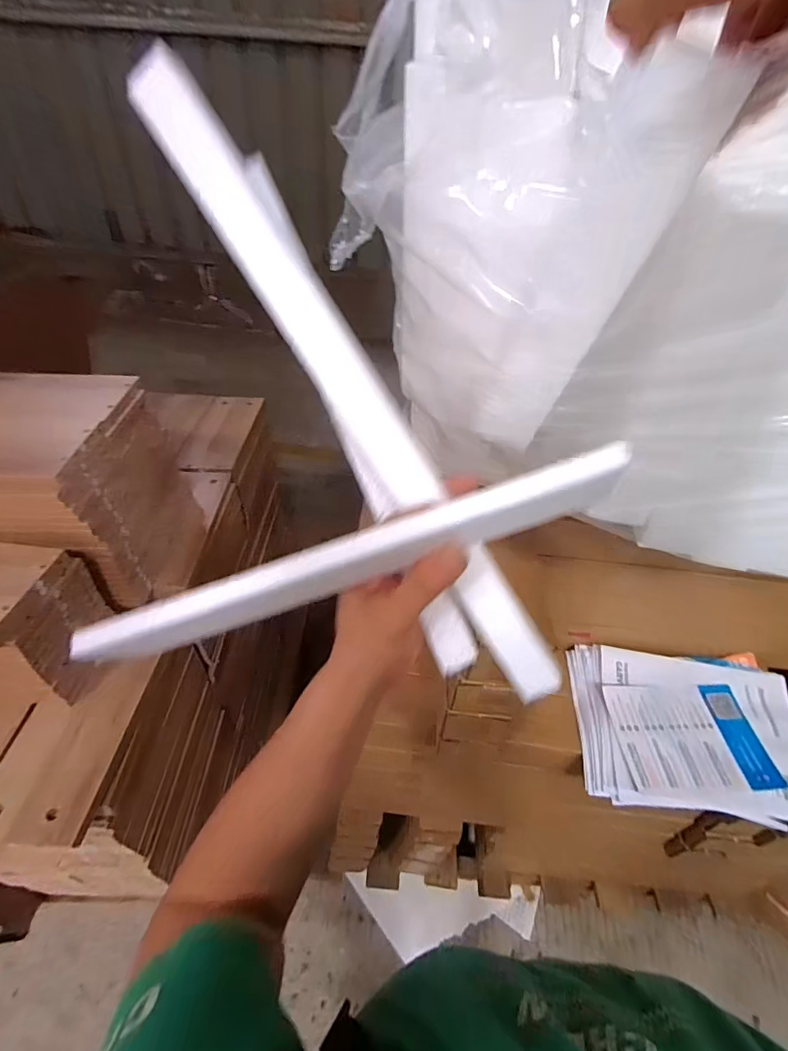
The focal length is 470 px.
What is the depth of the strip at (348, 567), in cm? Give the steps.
Endpoints: (71, 659), (626, 466)
Real span ≈ 28.3 cm
Apparent span = √((626 - 71)² + (659 - 466)²) = 588 px
Depth = focal length · real span / apparent span = 470 · 28.3 / 588 = 22.6 cm
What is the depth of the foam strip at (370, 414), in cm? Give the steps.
Endpoints: (146, 49), (531, 704)
Real span ≈ 41.4 cm
Apparent span = √((531 - 146)² + (704 - 49)²) = 760 px
Depth = focal length · real span / apparent span = 470 · 41.4 / 760 = 25.6 cm
